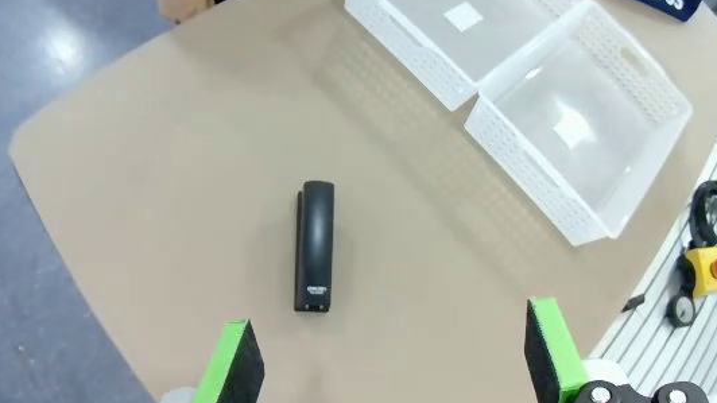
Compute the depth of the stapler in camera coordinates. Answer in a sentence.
Its depth is about 42.2 cm.
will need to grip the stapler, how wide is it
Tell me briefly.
Best guess: 3.4 cm.
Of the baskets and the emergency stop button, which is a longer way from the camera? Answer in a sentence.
The emergency stop button is more distant.
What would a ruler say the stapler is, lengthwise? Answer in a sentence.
I'd say 11.7 cm.
